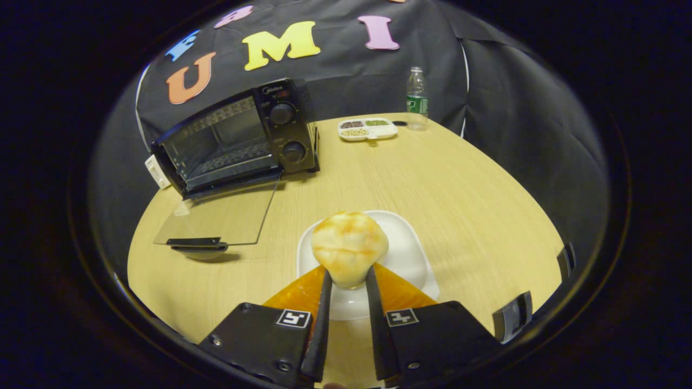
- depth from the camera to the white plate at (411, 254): 177 millimeters.
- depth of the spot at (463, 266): 150 millimeters.
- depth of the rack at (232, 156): 314 millimeters.
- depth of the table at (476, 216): 196 millimeters.
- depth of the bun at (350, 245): 132 millimeters.
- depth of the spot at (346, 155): 357 millimeters.
